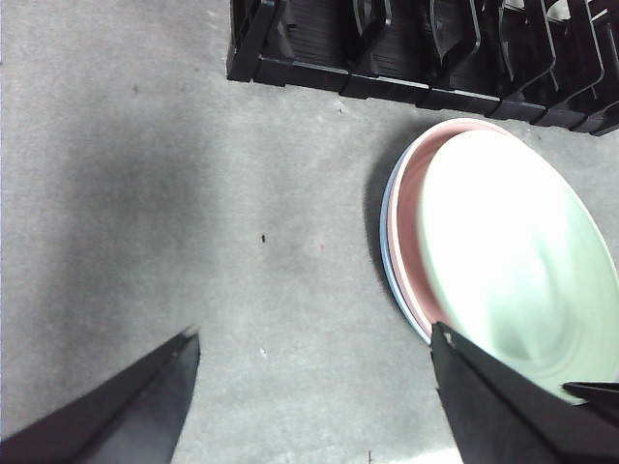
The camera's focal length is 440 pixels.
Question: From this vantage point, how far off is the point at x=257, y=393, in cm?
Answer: 26.8

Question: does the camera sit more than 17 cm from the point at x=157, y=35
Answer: Yes.

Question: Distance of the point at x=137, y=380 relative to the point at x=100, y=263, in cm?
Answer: 17.8

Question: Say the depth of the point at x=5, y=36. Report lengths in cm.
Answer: 25.4

